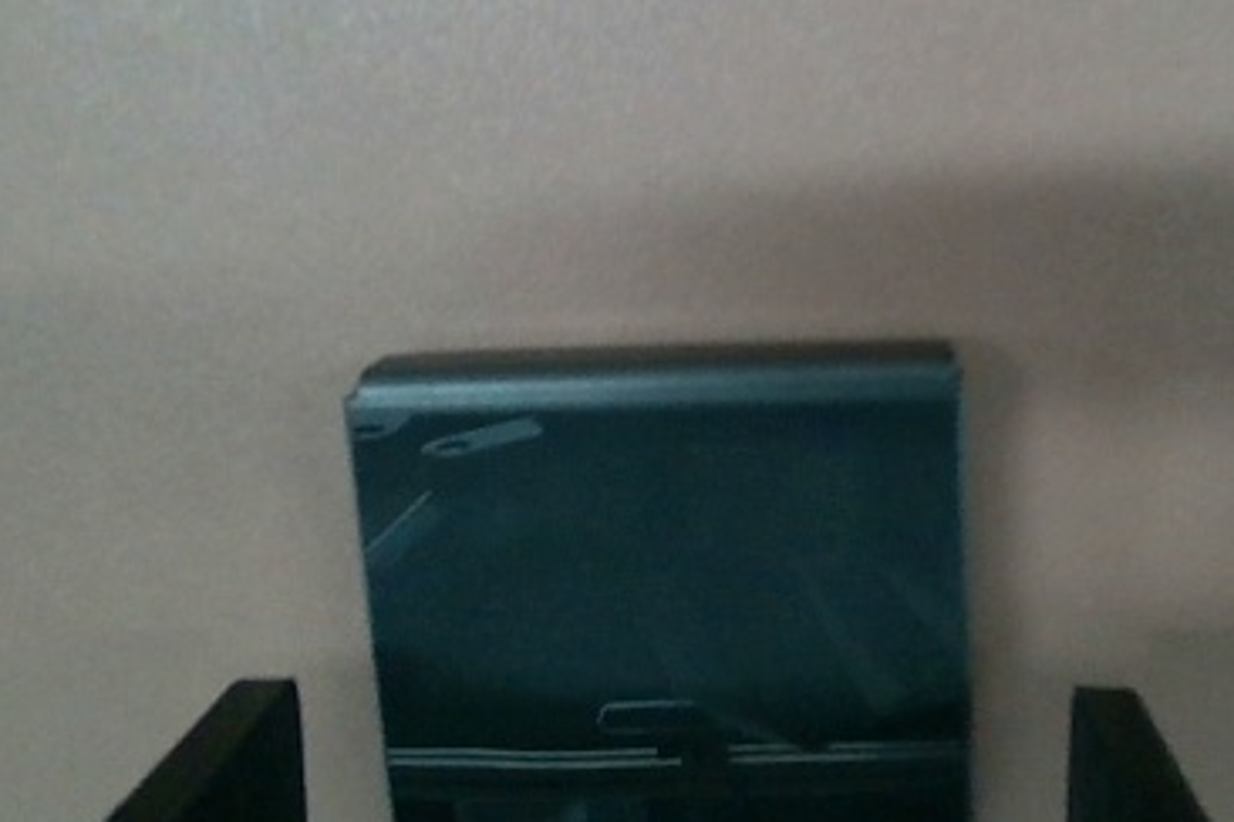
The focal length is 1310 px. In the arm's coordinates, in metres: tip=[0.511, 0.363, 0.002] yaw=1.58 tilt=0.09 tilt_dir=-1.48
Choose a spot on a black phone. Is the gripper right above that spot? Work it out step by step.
Black phone: pixel (669, 682)
Spot straight below the gripper: (697, 718)
Error right in the image ≈ -0.002 m
Error up in the image ≈ 0.007 m
Image right, in the arm's axes = (cos(yaw), sin(yaw)) = (cos(1.58), sin(1.58)) = (-0.009, 1.000)
Image up, in the arm's axes = (-sin(yaw), cos(yaw)) = (-1.000, -0.009)
Move = error right × image right + error up × image up = -0.002 × (-0.009, 1.000) + 0.007 × (-1.000, -0.009) = (-0.007, -0.002) m
Goal = tip + move = (0.511, 0.363) + (-0.007, -0.002) = (0.504, 0.361) m
Length of the move = √((-0.007)² + (-0.002)²) = 0.007 m
Lined up (within 0.02 m)? 0.007 < 0.02, so yes
